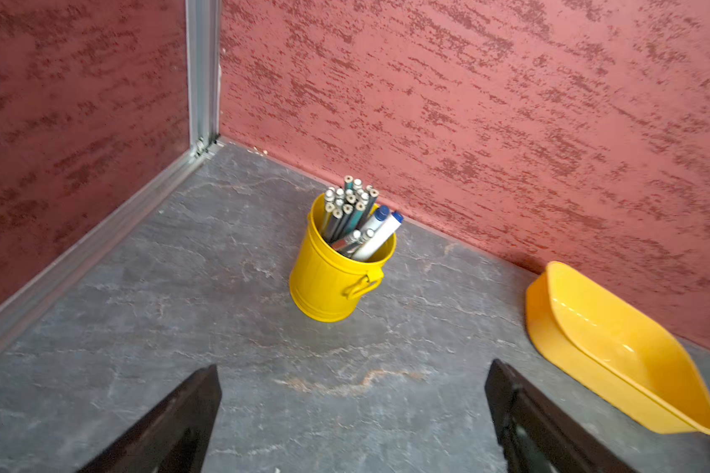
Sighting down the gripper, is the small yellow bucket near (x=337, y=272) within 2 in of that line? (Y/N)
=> N
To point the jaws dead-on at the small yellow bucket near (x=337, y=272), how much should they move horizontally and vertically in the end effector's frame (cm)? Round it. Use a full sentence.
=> The sideways and vertical offset from the gripper's axis to the small yellow bucket near (x=337, y=272) is 2 cm to the left and 8 cm down.
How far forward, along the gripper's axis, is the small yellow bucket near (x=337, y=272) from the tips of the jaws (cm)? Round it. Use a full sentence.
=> The approach depth from the fingertips to the small yellow bucket near (x=337, y=272) is about 16 cm.
